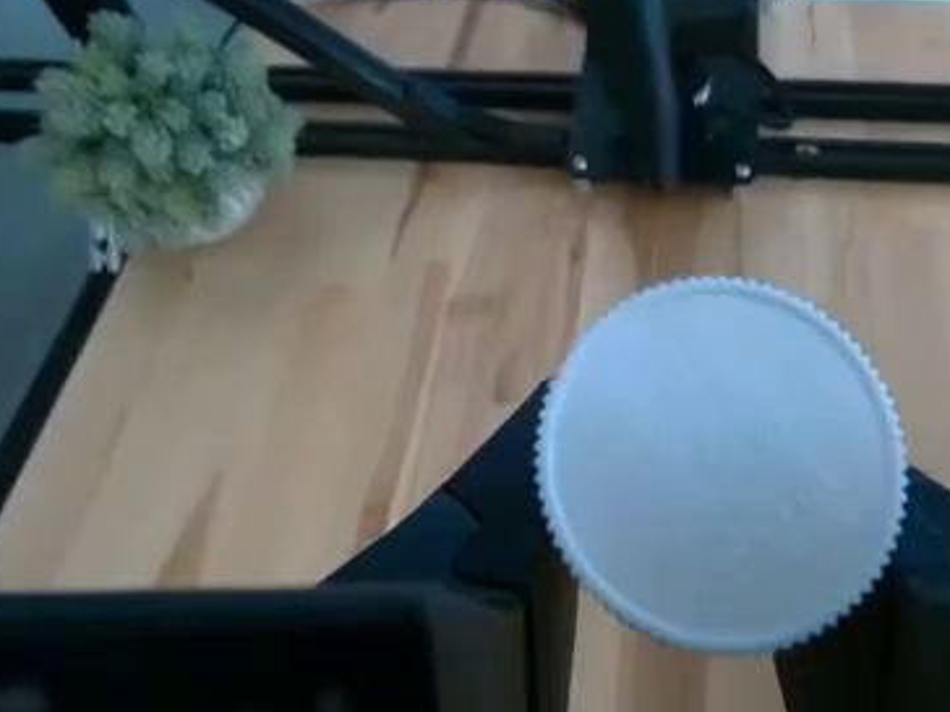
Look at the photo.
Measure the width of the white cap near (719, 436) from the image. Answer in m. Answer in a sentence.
The estimated width of the white cap near (719, 436) is 0.027 m.

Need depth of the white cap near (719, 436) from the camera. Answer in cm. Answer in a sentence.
Along the camera's viewing axis, the white cap near (719, 436) is 6.2 cm out.

